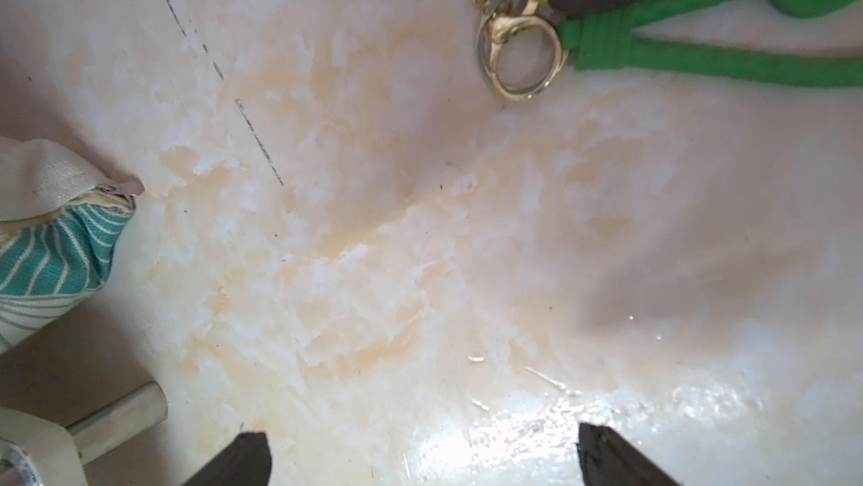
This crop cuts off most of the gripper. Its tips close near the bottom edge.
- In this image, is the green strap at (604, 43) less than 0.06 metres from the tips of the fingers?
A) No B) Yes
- A)
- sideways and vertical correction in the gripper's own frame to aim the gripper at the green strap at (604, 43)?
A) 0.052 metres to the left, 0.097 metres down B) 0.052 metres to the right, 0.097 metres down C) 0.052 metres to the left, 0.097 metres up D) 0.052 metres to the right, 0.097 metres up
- D)
